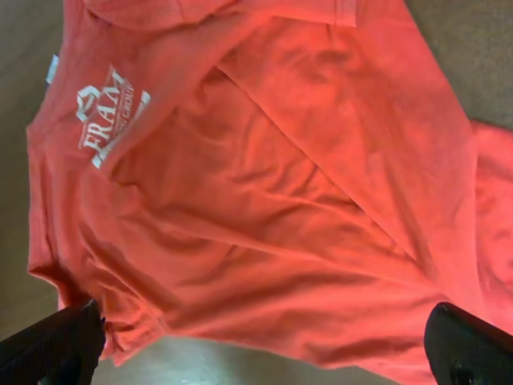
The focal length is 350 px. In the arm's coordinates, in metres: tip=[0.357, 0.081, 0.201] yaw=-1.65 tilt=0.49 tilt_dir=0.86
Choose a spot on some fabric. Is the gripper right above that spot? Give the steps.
Fabric: at (280, 199)
Going straight down, the gripper lands at: (366, 201)
Gap right in the image ≈ -0.075 m
Gap up in the image ≈ -0.004 m
Image right, in the arm's axes = (cos(yaw), sin(yaw)) = (cos(-1.65), sin(-1.65)) = (-0.079, -0.997)
Image up, in the arm's axes = (-sin(yaw), cos(yaw)) = (0.997, -0.079)
Move = gap right * image right + gap up * image up = -0.075 * (-0.079, -0.997) + (-0.004) * (0.997, -0.079) = (0.002, 0.075) m
Target = tip + move = (0.357, 0.081) + (0.002, 0.075) = (0.359, 0.156) m
Length of the move = sqrt(0.002^2 + 0.075^2) = 0.075 m
Lined up (within 0.02 m)? 0.075 >= 0.02, so no
